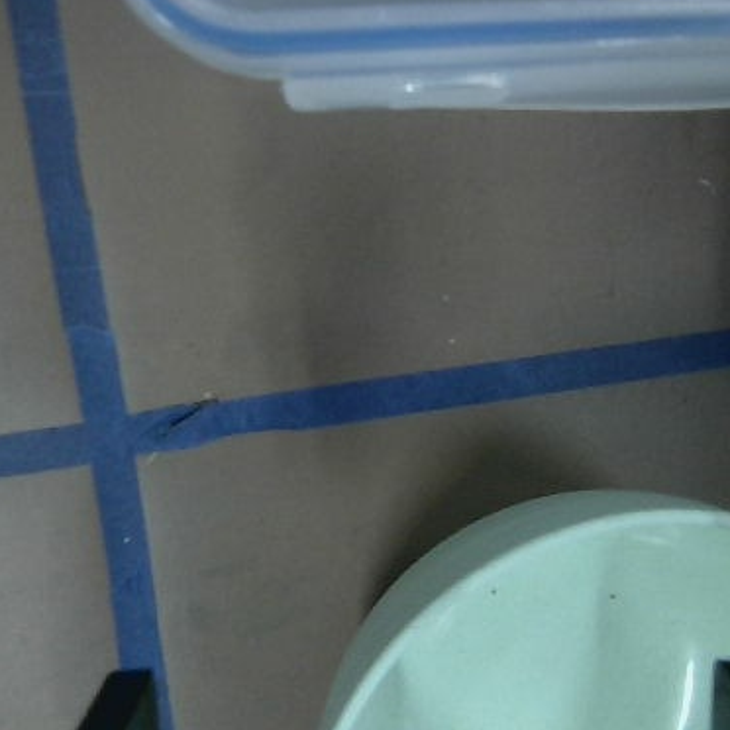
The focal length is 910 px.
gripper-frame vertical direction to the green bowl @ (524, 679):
Down
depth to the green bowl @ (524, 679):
239mm
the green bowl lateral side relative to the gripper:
Right
